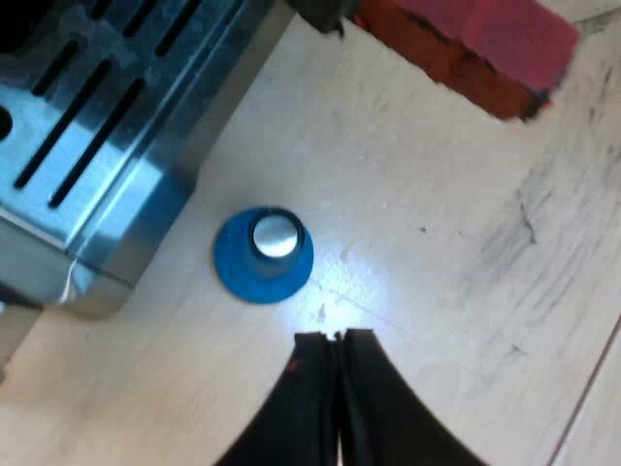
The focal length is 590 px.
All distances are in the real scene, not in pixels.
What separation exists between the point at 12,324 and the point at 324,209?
15.5 cm

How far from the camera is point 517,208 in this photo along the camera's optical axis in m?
0.329

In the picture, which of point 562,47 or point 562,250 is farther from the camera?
point 562,250

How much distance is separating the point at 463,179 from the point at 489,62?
0.667 feet

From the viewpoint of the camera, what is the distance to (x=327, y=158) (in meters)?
0.315

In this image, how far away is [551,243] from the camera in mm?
330

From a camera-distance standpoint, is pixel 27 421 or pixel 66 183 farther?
pixel 27 421

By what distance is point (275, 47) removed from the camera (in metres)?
0.316

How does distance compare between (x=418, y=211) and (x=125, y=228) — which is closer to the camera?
(x=125, y=228)

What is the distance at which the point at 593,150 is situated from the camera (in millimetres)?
341

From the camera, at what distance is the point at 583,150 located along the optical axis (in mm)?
340

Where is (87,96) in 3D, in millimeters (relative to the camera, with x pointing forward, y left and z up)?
(244, 95, 62)

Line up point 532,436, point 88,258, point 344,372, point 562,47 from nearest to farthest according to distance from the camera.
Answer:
point 344,372, point 562,47, point 88,258, point 532,436

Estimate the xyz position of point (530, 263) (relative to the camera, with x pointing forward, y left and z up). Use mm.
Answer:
(326, -117, -9)

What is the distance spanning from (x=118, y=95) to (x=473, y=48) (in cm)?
16.8

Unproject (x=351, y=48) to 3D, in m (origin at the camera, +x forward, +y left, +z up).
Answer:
(0.326, -0.018, 0.110)

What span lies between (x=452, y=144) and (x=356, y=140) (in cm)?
5.5

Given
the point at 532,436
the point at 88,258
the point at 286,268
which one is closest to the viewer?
the point at 88,258

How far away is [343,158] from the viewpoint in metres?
0.316

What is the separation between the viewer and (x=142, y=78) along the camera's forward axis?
0.249m

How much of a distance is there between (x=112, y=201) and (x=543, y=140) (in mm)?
237

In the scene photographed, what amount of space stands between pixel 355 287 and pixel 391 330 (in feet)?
0.095

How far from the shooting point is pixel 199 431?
28.5cm
